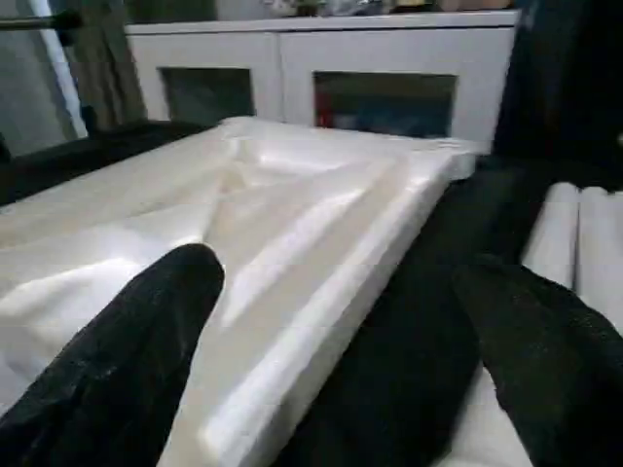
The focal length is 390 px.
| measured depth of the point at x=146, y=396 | 0.066 m |
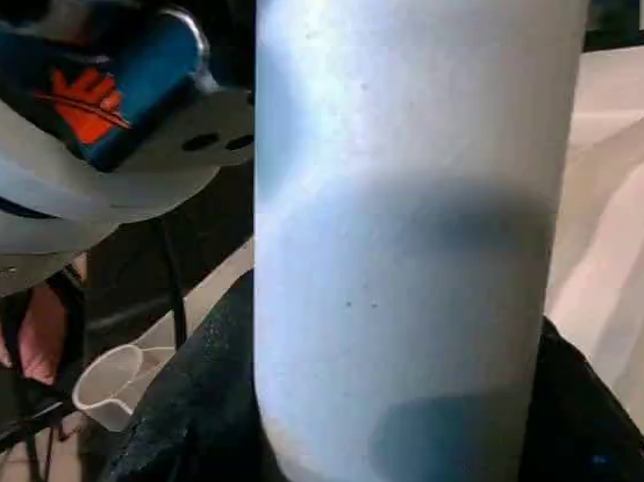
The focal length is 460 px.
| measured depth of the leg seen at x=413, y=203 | 0.056 m |
